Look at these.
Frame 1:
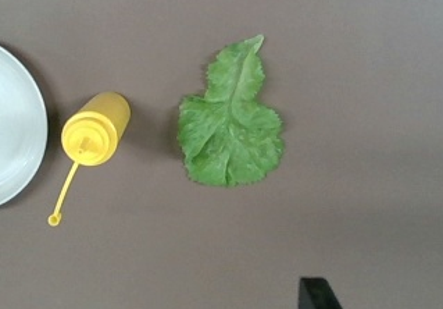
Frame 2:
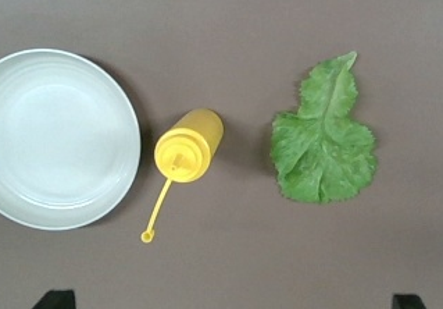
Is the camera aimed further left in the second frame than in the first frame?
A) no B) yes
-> B
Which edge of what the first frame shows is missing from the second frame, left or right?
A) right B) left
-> A
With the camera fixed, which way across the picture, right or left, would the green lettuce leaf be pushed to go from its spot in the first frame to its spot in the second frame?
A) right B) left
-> A
